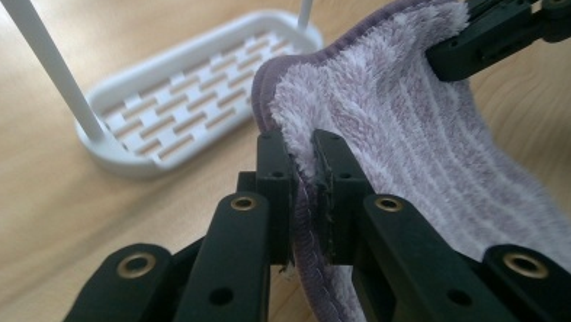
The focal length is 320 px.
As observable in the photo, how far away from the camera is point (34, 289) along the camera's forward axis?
5.13 inches

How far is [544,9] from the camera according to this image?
0.13 meters

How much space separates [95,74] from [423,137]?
20.1cm

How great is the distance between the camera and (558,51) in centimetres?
29.8

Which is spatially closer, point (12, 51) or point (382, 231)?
point (382, 231)

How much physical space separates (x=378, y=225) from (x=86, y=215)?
5.63 inches

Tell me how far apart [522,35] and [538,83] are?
16.8 centimetres

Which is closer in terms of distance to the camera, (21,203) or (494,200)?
(21,203)

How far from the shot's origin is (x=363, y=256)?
0.259ft

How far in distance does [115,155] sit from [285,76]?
103 millimetres

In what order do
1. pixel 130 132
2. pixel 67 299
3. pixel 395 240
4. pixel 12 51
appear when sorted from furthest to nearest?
1. pixel 12 51
2. pixel 130 132
3. pixel 67 299
4. pixel 395 240

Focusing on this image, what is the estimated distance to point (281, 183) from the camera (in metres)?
0.08

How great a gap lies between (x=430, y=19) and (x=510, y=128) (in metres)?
0.14

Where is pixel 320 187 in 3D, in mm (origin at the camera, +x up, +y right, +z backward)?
(-8, 10, -94)

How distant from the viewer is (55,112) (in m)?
0.18

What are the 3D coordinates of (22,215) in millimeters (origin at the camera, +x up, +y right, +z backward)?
(-26, -125, -146)

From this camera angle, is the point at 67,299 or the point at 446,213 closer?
the point at 67,299

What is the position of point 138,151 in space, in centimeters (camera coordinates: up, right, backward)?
(0.5, -8.0, -17.0)

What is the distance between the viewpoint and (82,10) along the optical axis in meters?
0.23

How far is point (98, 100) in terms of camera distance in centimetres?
17.6

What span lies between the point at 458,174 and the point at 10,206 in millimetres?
228

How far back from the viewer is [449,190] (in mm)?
170

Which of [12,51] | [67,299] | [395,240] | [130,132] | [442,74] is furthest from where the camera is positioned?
[12,51]
